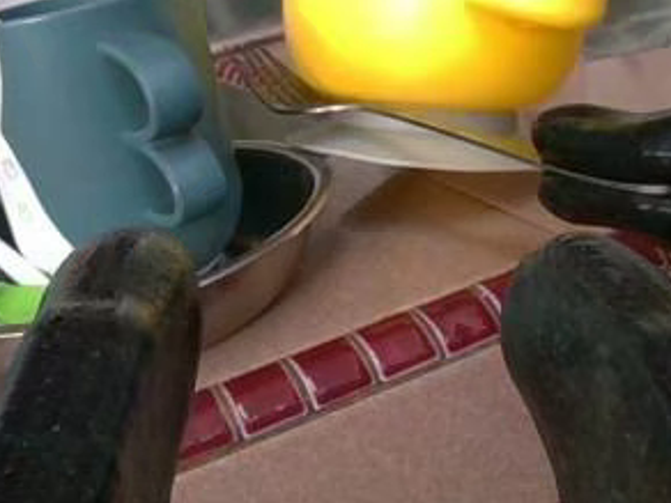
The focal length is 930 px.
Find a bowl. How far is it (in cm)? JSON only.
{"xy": [456, 31], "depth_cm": 28.0}
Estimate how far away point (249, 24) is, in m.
0.68
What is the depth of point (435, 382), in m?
0.25
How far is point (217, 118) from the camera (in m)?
0.28
